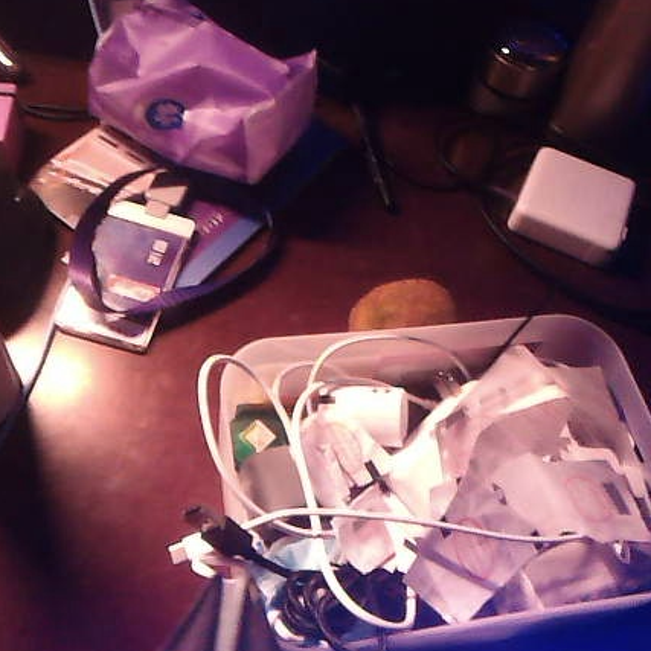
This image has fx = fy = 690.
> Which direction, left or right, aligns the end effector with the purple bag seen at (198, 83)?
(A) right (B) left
(B) left
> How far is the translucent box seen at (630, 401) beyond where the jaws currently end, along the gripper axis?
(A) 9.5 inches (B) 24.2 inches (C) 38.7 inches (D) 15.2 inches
(A) 9.5 inches
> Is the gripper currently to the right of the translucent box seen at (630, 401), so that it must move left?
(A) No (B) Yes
(A) No
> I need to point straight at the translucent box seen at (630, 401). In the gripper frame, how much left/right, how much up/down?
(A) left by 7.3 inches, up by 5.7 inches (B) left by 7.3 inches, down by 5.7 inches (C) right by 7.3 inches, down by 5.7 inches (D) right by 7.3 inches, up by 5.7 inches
(C) right by 7.3 inches, down by 5.7 inches
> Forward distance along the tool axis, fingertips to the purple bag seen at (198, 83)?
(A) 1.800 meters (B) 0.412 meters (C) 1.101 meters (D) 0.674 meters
(B) 0.412 meters
